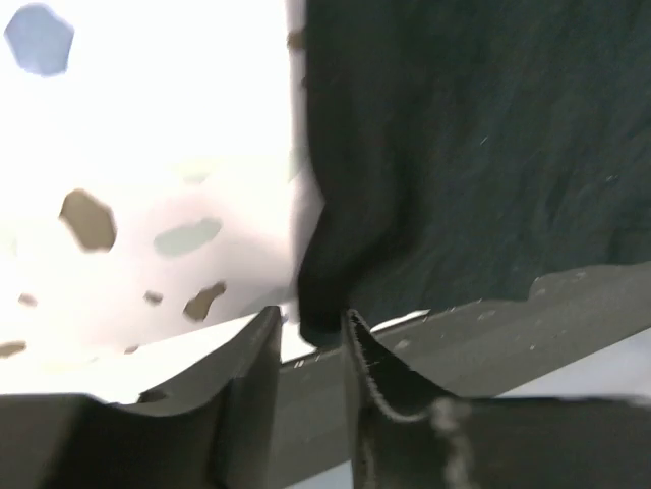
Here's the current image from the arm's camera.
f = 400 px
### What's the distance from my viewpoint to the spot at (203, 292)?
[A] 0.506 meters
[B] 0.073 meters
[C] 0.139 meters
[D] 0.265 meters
C

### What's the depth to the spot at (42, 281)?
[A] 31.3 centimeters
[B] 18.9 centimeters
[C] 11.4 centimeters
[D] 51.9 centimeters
C

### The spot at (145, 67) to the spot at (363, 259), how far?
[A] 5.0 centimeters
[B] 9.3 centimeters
B

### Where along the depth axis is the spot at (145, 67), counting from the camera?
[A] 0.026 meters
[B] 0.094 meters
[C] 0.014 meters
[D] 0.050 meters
B

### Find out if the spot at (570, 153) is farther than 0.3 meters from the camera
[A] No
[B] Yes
A

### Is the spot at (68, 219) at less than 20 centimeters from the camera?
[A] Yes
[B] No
A

